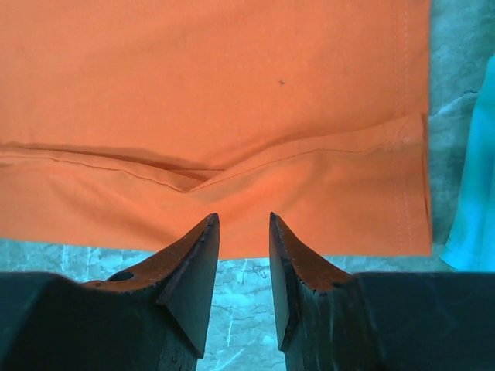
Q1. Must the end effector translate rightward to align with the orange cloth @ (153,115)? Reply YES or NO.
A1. NO.

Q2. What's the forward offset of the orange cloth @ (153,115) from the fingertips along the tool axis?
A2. 11.0 cm.

